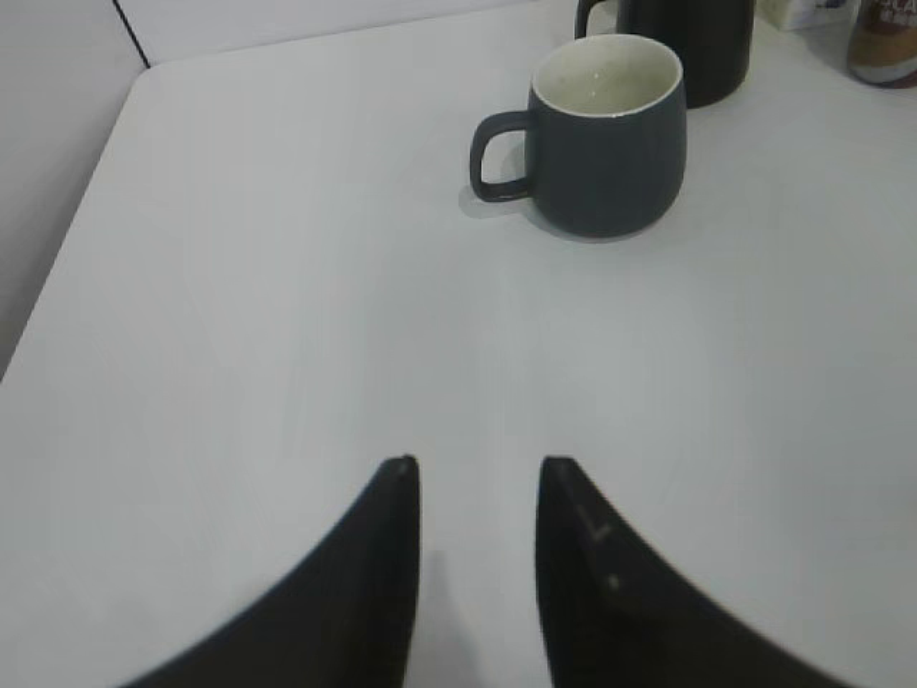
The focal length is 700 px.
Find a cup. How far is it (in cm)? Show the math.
Position in the image: (603, 121)
Edges: (474, 136), (685, 136)
Size in pixels = 685 - 474 = 211 px
Actual size: about 11.2 cm
Depth = focal length * actual size / size in pixels = 700 * 11.2 / 211 = 37.2 cm
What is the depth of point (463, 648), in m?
0.268
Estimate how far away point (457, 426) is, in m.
0.333
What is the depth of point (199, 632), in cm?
28.6
